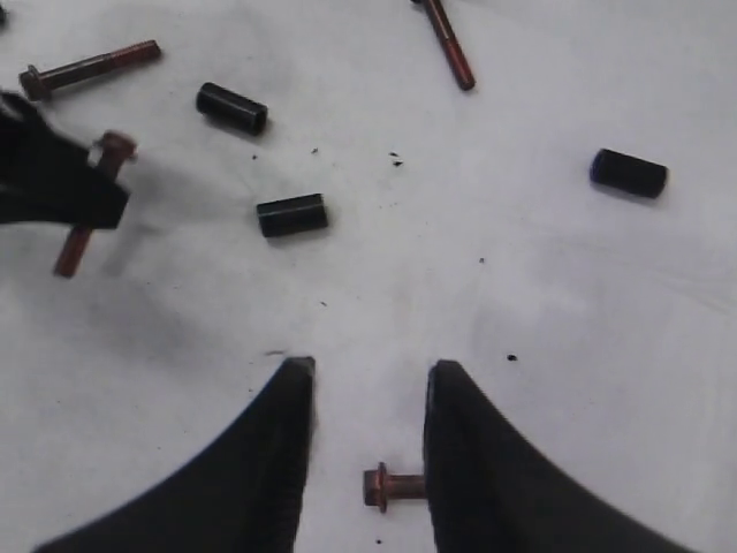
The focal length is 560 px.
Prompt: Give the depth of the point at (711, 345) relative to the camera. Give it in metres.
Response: 0.281 m

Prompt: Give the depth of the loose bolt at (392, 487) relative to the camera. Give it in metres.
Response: 0.257 m

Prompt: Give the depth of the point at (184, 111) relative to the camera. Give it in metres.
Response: 0.315 m

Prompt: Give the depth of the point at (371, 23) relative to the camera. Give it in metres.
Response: 0.333 m

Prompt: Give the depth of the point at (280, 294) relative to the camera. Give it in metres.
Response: 0.285 m

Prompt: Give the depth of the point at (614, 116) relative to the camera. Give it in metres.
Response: 0.317 m

